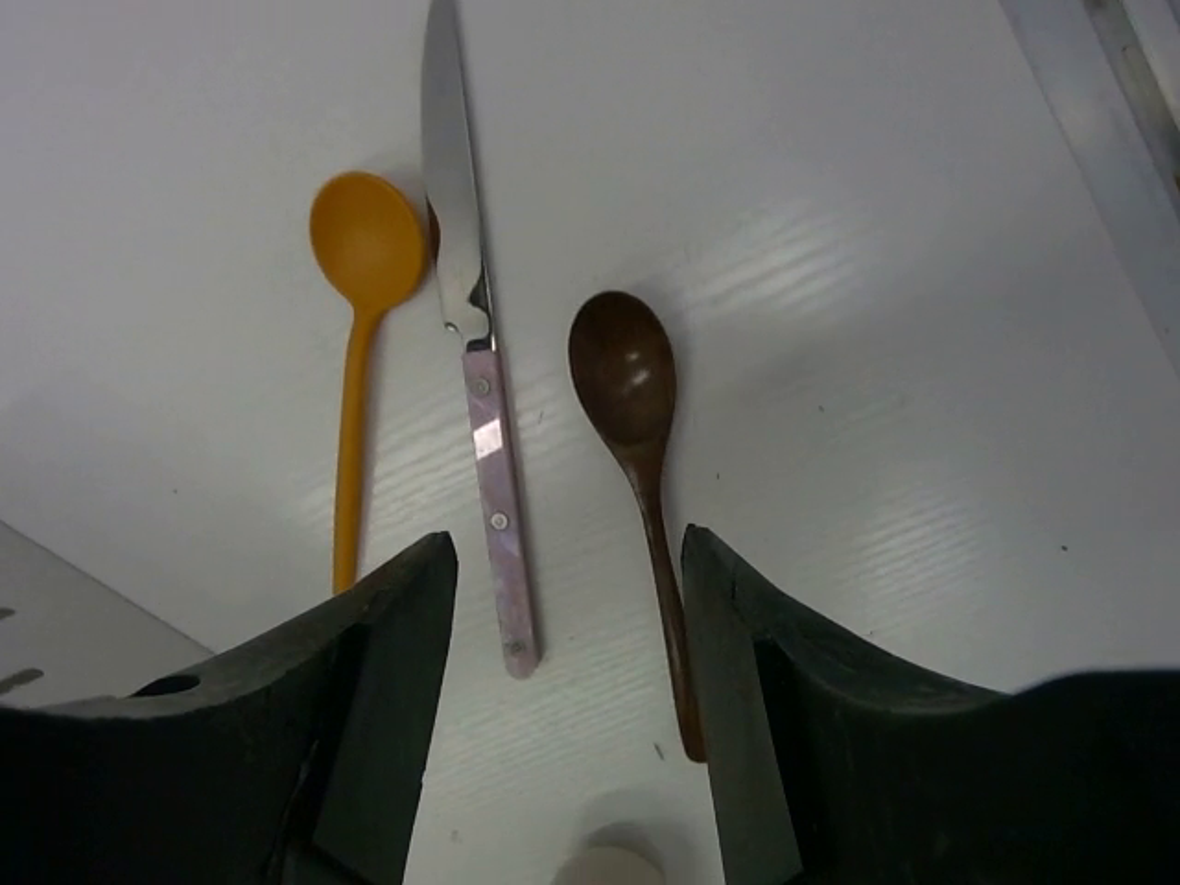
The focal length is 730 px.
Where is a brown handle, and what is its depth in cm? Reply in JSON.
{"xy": [649, 498], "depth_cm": 23.0}
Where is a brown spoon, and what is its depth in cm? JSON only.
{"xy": [620, 349], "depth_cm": 21.8}
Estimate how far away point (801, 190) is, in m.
0.219
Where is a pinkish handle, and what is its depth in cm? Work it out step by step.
Pixel: (482, 364)
Opposite edges: (480, 351), (525, 676)
Apparent size = sqrt((525 - 480)^2 + (676 - 351)^2) = 328 px
Real size ≈ 11.7 cm
Depth = focal length * real size / apparent size = 730 * 11.7 / 328 = 26.0 cm
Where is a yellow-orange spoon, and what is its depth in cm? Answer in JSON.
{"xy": [365, 231], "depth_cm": 24.1}
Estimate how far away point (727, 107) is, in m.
0.220
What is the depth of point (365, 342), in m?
0.247
